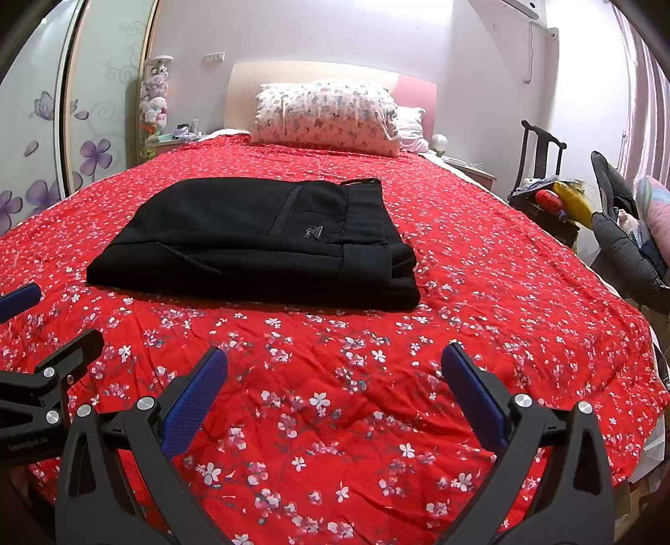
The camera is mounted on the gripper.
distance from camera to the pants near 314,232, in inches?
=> 10.3 inches.
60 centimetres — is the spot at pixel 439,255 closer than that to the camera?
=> yes
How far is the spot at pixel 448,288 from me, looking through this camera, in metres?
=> Looks like 0.250 metres.
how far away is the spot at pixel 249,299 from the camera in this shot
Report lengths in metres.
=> Around 0.192 metres.
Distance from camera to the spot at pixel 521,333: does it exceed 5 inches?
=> yes
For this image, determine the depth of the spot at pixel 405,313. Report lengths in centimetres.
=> The depth is 21.4 centimetres.
